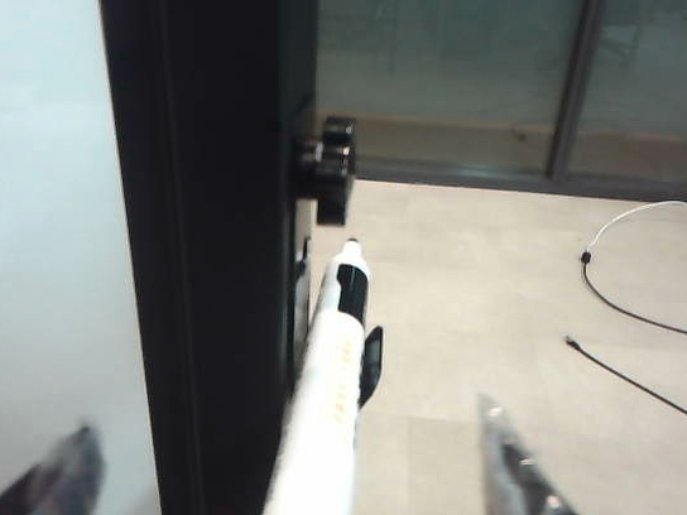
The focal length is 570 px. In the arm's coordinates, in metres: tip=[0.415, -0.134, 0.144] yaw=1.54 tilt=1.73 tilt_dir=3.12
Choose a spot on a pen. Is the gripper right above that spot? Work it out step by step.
Pen: pixel (334, 378)
Where the gripper would land: (287, 482)
Error right in the image ≈ 0.007 m
Error up in the image ≈ 0.028 m
Image right, in the arm's axes = (cos(yaw), sin(yaw)) = (cos(1.54), sin(1.54)) = (0.031, 1.000)
Image up, in the arm's axes = (-sin(yaw), cos(yaw)) = (-1.000, 0.031)
Move = error right × image right + error up × image up = 0.007 × (0.031, 1.000) + 0.028 × (-1.000, 0.031) = (-0.028, 0.008) m
Target = tip + move = (0.415, -0.134) + (-0.028, 0.008) = (0.387, -0.126) m
Distance to move = √((-0.028)² + 0.008²) = 0.029 m
Lined up (within 0.02 m)? 0.029 ≥ 0.02, so no
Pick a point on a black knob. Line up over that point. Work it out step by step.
Black knob: pixel (334, 168)
Where the gripper would land: (287, 482)
Error right in the image ≈ 0.004 m
Error up in the image ≈ 0.031 m
Image right, in the arm's axes = (cos(yaw), sin(yaw)) = (cos(1.54), sin(1.54)) = (0.031, 1.000)
Image up, in the arm's axes = (-sin(yaw), cos(yaw)) = (-1.000, 0.031)
Move = error right × image right + error up × image up = 0.004 × (0.031, 1.000) + 0.031 × (-1.000, 0.031) = (-0.031, 0.005) m
Target = tip + move = (0.415, -0.134) + (-0.031, 0.005) = (0.384, -0.129) m
Distance to move = √((-0.031)² + 0.005²) = 0.031 m
Lined up before moving (within 0.02 m)? 0.031 ≥ 0.02, so no
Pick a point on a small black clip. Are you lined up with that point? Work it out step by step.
Small black clip: pixel (370, 365)
Where the gripper would land: (287, 482)
Error right in the image ≈ 0.015 m
Error up in the image ≈ 0.037 m
Image right, in the arm's axes = (cos(yaw), sin(yaw)) = (cos(1.54), sin(1.54)) = (0.031, 1.000)
Image up, in the arm's axes = (-sin(yaw), cos(yaw)) = (-1.000, 0.031)
Move = error right × image right + error up × image up = 0.015 × (0.031, 1.000) + 0.037 × (-1.000, 0.031) = (-0.037, 0.016) m
Target = tip + move = (0.415, -0.134) + (-0.037, 0.016) = (0.378, -0.118) m
Distance to move = √((-0.037)² + 0.016²) = 0.040 m
Lined up (within 0.02 m)? 0.040 ≥ 0.02, so no
